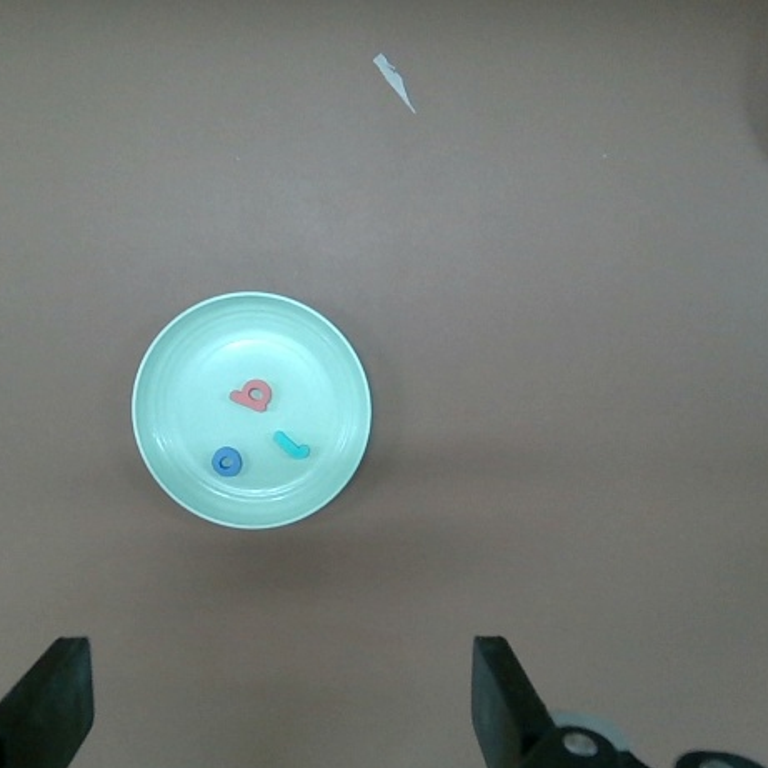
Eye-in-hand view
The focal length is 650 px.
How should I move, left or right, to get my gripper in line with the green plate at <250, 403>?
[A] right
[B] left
B

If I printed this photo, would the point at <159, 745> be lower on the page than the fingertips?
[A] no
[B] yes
B

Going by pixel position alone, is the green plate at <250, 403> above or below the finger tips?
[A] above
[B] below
A

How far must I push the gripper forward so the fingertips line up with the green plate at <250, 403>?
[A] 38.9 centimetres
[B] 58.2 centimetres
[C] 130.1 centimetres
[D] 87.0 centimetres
A

